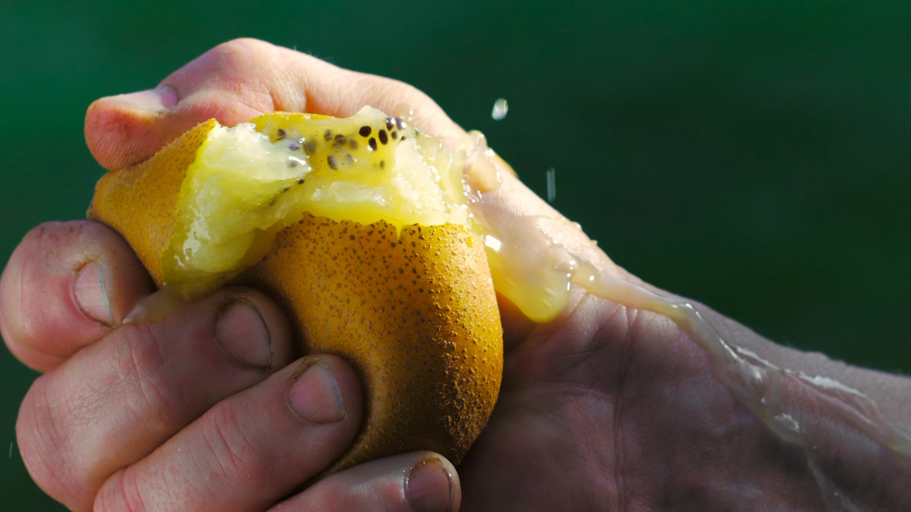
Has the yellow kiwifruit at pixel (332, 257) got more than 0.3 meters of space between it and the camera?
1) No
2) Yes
1)
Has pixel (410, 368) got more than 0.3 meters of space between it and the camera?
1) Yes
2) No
2)
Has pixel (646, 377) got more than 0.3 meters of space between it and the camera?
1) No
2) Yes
1)
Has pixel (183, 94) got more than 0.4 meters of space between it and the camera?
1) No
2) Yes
1)
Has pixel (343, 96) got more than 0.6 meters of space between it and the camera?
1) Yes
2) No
2)
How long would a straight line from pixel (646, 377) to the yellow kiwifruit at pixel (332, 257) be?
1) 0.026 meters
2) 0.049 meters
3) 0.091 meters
3)
